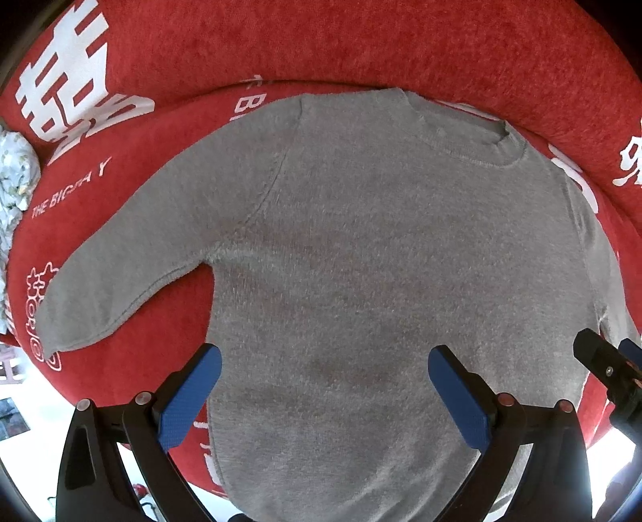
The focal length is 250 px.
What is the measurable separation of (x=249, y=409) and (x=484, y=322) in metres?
0.192

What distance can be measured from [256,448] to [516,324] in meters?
0.237

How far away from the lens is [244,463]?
0.155 metres

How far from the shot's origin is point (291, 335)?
17.0 centimetres

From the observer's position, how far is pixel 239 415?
16.1cm

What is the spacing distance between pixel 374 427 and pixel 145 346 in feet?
0.693

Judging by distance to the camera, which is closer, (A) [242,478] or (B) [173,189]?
(A) [242,478]

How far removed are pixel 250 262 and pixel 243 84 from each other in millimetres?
236

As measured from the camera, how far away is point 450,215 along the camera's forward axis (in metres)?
0.180

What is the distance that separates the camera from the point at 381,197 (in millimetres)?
186

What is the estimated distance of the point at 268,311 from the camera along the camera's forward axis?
0.566ft

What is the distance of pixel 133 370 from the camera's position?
181 mm

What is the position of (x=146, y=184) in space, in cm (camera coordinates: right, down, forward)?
(-19.8, -10.0, 21.5)

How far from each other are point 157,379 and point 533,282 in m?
0.357

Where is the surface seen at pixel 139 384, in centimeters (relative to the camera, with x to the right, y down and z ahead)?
(-18.1, 11.0, 17.8)

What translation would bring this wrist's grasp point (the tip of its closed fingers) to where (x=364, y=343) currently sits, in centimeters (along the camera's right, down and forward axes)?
(3.0, 1.5, 3.7)

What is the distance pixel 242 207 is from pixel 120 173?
0.740ft

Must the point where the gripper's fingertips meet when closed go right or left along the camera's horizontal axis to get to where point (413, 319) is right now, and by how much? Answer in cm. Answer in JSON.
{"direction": "right", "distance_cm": 6.7}

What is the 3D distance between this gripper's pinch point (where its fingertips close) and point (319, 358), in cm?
4.4

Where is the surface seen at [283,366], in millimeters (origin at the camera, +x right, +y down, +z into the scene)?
(-28, 66, 166)

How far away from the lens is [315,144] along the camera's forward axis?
19.8 centimetres

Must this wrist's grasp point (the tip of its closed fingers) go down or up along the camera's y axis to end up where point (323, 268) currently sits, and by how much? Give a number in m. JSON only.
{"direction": "up", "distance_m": 0.038}

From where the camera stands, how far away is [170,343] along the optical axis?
0.179 m
